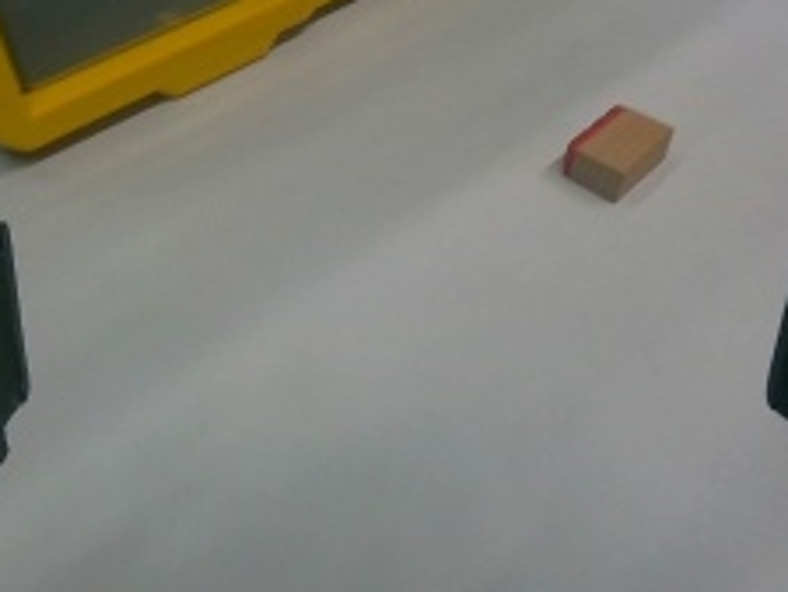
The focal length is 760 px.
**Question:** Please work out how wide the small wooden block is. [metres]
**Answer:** Approx. 0.026 m.

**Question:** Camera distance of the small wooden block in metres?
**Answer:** Approx. 0.277 m.

